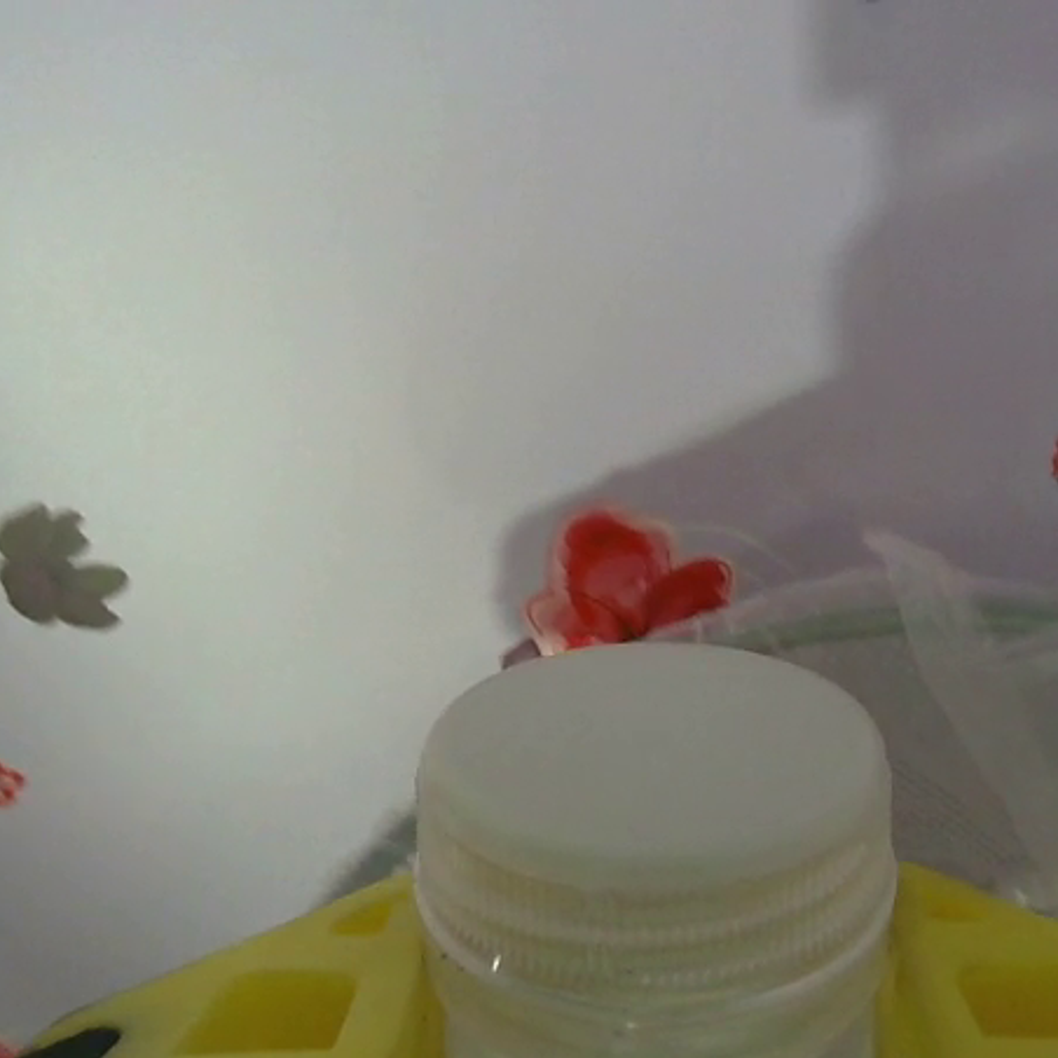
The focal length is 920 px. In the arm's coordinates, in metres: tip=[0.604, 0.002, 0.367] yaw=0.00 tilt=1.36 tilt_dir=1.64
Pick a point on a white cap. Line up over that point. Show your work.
White cap: at (654, 820)
Going straight down, the gripper lands at: (655, 920)
Gap right in the picture ≈ 0.008 m
Gap up in the picture ≈ -0.009 m, after correcting for the viewing angle (in raw pixels, the point is above the landing spot)
Picture right, in the arm's axes = (cos(yaw), sin(yaw)) = (cos(0.00), sin(0.00)) = (1.000, 0.000)
Picture up, in the arm's axes = (-sin(yaw), cos(yaw)) = (0.000, 1.000)
Move = gap right × picture right + gap up × picture up = 0.008 × (1.000, 0.000) + (-0.009) × (0.000, 1.000) = (0.008, -0.009) m
Goal = tip + move = (0.604, 0.002) + (0.008, -0.009) = (0.612, -0.007) m
Length of the move = √(0.008² + (-0.009)²) = 0.012 m
Already lined up (within 0.02 m)? 0.012 < 0.02, so yes
